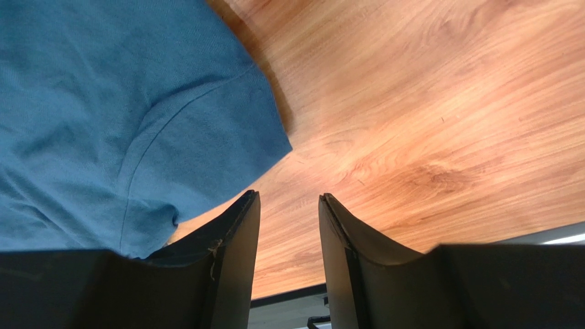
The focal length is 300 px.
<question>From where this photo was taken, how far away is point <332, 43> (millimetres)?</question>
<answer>It's roughly 114 mm from the lens.</answer>
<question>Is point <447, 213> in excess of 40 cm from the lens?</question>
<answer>no</answer>
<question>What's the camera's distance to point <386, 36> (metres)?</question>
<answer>Maybe 0.11 m.</answer>
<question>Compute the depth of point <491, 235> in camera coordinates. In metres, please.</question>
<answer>About 0.23 m from the camera.</answer>
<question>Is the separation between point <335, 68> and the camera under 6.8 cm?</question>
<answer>no</answer>
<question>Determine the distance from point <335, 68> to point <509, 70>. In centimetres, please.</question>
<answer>Around 7 cm.</answer>
